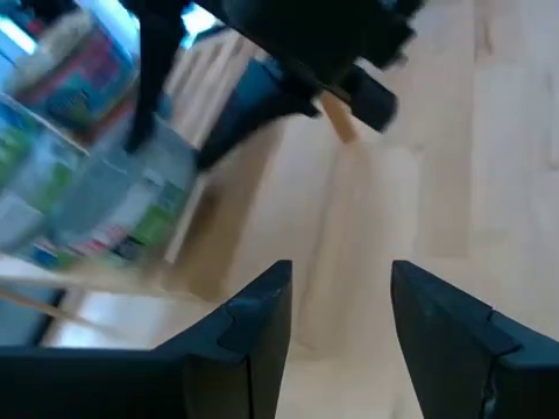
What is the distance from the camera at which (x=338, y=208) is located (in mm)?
387

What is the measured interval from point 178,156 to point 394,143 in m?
0.28

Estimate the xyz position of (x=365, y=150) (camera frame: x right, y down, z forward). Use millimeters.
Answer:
(95, -65, 414)

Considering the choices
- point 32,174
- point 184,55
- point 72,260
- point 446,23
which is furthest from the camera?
point 446,23

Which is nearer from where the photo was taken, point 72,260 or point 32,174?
point 32,174

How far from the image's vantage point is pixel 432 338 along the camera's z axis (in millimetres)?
78

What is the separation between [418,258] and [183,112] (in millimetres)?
230

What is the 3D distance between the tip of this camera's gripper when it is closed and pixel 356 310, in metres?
0.22

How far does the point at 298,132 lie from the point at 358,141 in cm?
9.2

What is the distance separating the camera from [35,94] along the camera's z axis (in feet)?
0.83

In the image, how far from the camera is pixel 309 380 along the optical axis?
0.30 m

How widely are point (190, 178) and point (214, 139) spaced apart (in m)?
0.03

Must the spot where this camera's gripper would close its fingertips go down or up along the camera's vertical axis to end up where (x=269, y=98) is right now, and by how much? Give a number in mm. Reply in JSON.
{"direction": "up", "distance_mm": 75}

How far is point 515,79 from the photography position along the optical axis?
36.8 cm

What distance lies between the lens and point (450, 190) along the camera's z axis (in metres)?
0.34

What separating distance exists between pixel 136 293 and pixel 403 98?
35.5cm

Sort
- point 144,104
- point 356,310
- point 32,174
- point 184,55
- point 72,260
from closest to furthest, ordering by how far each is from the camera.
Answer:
point 144,104, point 32,174, point 72,260, point 356,310, point 184,55

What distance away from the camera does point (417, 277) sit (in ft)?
0.30

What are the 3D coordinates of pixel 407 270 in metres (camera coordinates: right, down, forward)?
(0.033, 0.016, 0.097)

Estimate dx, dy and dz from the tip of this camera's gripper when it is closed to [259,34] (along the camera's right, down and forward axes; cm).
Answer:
(-2.2, -7.8, 1.6)

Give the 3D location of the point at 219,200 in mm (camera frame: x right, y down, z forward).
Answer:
(-35, -5, 224)

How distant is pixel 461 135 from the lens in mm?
363

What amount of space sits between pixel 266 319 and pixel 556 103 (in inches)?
15.08

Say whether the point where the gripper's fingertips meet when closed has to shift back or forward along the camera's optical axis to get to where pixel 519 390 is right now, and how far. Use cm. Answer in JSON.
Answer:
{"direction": "back", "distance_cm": 5.6}

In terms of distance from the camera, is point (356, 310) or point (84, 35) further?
point (356, 310)

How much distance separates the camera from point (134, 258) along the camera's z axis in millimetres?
200

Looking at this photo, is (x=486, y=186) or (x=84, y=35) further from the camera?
(x=486, y=186)
